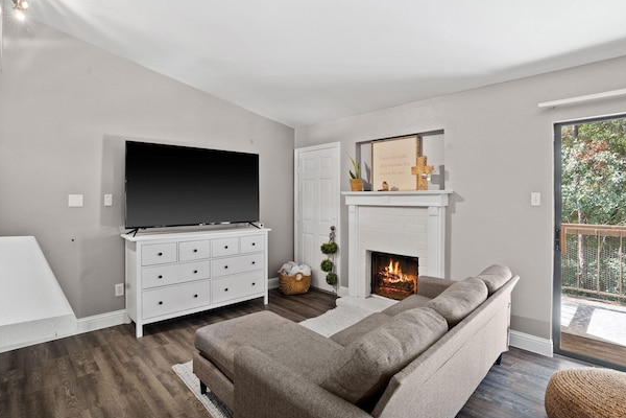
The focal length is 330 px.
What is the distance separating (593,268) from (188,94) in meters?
4.29

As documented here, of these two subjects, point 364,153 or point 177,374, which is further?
point 364,153

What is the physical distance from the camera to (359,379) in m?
1.11

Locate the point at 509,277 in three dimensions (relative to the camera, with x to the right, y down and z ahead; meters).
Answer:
(1.41, 0.49, 2.33)

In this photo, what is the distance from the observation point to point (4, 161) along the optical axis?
285 cm

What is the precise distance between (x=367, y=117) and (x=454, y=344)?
3.09m

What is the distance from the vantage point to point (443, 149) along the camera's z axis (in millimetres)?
3354

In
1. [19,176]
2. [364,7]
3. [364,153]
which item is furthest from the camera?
[364,153]

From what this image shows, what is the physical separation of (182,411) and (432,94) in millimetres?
3383

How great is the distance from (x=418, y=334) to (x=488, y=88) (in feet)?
8.53

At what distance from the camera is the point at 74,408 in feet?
6.75

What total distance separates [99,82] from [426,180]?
341cm

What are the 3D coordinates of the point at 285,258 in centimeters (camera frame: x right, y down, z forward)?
(-40, 73, 486)

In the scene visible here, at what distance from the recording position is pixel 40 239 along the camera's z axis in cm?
302

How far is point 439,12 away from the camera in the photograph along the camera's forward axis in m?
2.16

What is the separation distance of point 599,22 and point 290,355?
2.75 metres

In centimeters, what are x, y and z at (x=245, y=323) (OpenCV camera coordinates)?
(-44, 76, 219)

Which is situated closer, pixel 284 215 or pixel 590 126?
pixel 590 126

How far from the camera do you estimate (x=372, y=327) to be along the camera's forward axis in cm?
218

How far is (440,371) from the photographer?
1386mm

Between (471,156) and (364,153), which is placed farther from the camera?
(364,153)

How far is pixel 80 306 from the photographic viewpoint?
3231 mm

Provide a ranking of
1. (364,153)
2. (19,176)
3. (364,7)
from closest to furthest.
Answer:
1. (364,7)
2. (19,176)
3. (364,153)
